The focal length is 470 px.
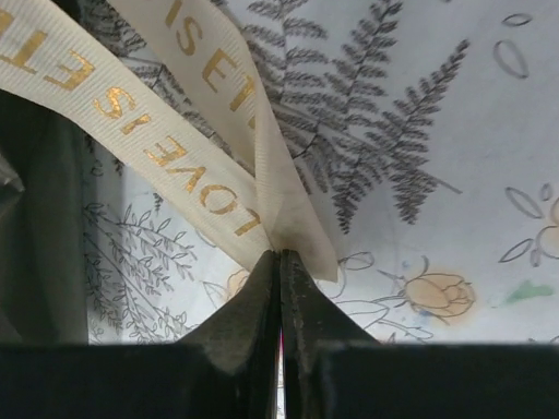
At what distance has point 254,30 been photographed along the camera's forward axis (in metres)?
0.12

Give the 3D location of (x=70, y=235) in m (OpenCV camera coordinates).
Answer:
(-0.066, 0.008, 0.150)

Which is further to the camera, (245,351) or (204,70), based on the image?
(204,70)

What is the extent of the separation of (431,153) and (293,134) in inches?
1.47

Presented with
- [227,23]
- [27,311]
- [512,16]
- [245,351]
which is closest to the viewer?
[245,351]

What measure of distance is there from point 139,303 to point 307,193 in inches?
3.87

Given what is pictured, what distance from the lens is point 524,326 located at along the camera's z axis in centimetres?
13.2

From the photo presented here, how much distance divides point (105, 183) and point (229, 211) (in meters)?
0.06

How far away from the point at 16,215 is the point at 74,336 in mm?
68

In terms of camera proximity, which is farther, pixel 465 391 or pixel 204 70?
pixel 204 70

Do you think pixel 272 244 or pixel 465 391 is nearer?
pixel 465 391

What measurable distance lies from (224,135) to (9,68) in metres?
0.06

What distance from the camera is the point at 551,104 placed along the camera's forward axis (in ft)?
0.34

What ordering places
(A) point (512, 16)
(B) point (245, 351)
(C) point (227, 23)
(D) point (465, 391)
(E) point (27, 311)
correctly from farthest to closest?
(E) point (27, 311) → (C) point (227, 23) → (A) point (512, 16) → (B) point (245, 351) → (D) point (465, 391)

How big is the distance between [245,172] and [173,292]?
7.2cm

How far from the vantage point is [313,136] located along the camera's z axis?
12.9cm

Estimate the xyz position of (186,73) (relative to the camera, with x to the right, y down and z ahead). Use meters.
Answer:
(-0.025, -0.037, 0.127)

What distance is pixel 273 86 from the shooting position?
4.99 inches

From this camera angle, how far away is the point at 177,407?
0.03 metres

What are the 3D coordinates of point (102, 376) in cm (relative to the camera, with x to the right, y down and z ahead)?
(-1.2, 1.2, 3.3)

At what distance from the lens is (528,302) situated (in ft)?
0.42

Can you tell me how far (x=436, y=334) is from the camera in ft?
0.48

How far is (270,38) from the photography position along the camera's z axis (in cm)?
12.1
